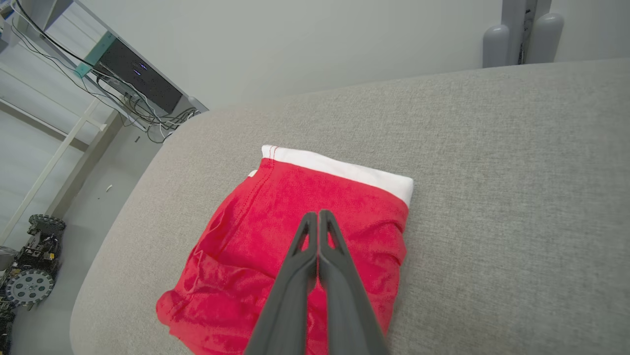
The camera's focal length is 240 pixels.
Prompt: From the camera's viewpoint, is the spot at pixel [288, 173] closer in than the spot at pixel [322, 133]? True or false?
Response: True

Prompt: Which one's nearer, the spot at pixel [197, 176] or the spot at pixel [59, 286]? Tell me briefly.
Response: The spot at pixel [197, 176] is in front.

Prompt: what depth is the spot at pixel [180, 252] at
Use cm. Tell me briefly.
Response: Estimated at 30cm.

